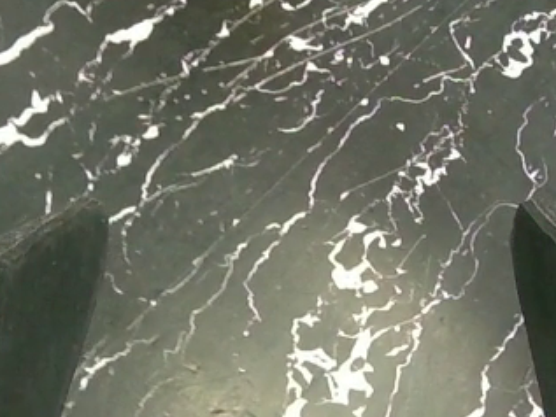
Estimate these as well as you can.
<question>How much distance separates the camera from the spot at (114,253) (inches)?</question>
<answer>Its depth is about 14.2 inches.</answer>
<question>Is the spot at (334,9) at a shallower depth than the spot at (53,270)? Write 1 for yes and 0 for no.</question>
<answer>0</answer>
<question>Tell me if the spot at (260,69) is beyond 20 inches from the camera. Write 1 for yes and 0 for no.</question>
<answer>0</answer>
<question>Depth estimate for the spot at (453,305), please. (Unit: inches)</question>
<answer>14.7 inches from the camera.</answer>
